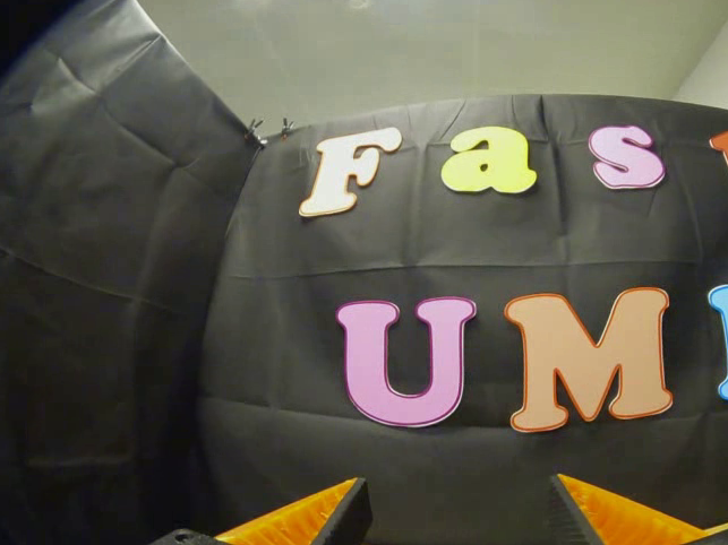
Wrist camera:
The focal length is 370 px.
Which is at less depth: the spot at (327, 432) or the spot at (405, 209)?
The nearer to the camera, of the spot at (327, 432) and the spot at (405, 209), is the spot at (327, 432).
Depth of the spot at (588, 495) from the viewer?
Seen from the camera, the spot at (588, 495) lies at a depth of 3.8 inches.
Tell me how far it is between the spot at (438, 243) and the spot at (325, 238).
The distance from the spot at (438, 243) to the spot at (325, 238) is 11.7 inches.
Pick the nearer of the spot at (369, 127) and the spot at (438, 243).
Comparing how far the spot at (369, 127) and the spot at (438, 243) are from the camera, the nearer is the spot at (438, 243).
In this photo, does the spot at (325, 238) lie less than 50 inches from the point the shot was taken from? (yes/no)
Yes
How far does the spot at (665, 493) lie from the point of view of this shot?
The z-distance from the camera to the spot at (665, 493) is 14.1 inches.
